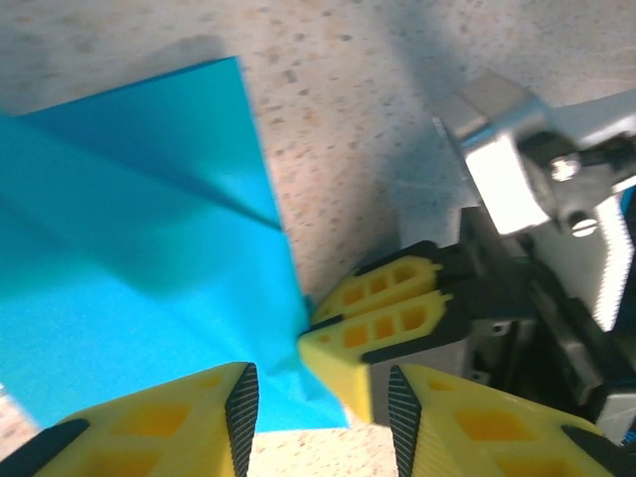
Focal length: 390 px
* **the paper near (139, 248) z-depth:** 11.3 centimetres
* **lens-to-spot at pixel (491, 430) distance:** 6.9 centimetres
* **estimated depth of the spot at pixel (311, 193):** 15.1 centimetres
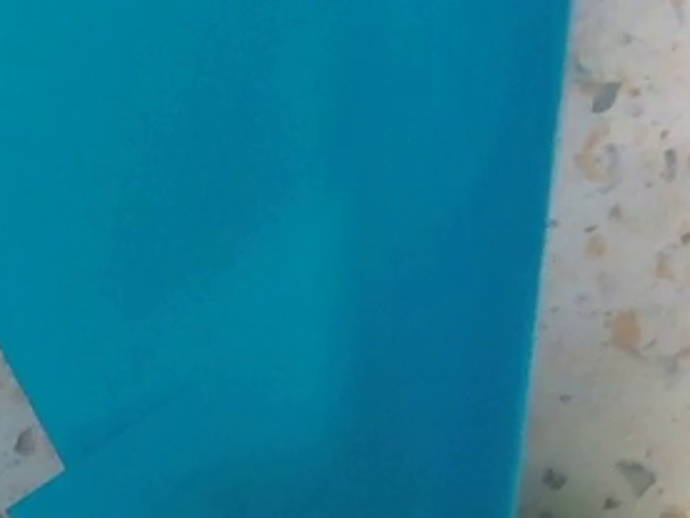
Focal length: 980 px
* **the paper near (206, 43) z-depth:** 10.1 centimetres
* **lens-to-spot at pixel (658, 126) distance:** 9.0 centimetres
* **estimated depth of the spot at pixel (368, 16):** 9.6 centimetres
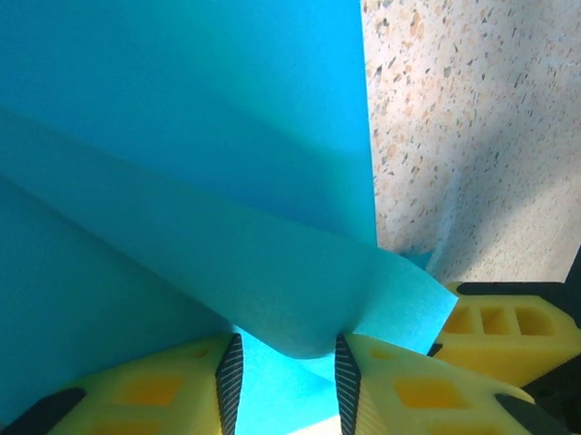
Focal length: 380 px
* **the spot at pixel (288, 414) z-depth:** 12.2 centimetres
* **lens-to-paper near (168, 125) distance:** 6.2 centimetres
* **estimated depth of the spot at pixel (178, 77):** 6.0 centimetres
